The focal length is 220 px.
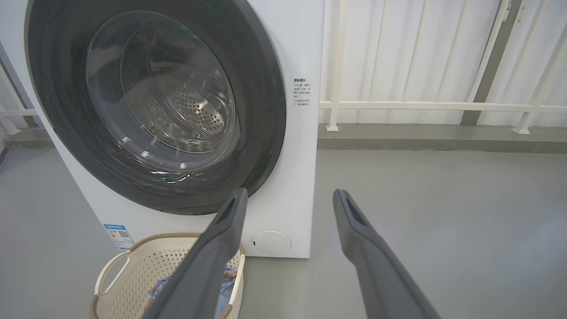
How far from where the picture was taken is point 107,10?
327 mm

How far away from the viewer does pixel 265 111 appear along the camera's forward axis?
345 millimetres

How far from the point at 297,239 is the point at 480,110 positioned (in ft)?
4.026

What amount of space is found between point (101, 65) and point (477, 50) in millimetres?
1473

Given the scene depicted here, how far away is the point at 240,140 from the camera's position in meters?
0.399

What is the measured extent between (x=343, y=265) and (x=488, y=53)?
3.923 ft

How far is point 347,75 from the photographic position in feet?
3.743

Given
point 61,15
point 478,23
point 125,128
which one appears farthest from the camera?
point 478,23

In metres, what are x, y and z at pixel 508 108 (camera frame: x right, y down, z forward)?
(1.123, -0.244, 1.024)

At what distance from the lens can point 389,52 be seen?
3.491 ft

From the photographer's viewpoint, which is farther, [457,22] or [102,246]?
[457,22]

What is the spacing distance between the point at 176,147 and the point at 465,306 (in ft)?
2.445

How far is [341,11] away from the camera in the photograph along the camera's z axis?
95.5cm

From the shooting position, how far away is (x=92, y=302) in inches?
15.27

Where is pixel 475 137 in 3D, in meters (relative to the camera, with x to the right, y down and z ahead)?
(0.989, -0.105, 1.084)

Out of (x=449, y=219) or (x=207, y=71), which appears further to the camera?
(x=449, y=219)

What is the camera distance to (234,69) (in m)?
0.334
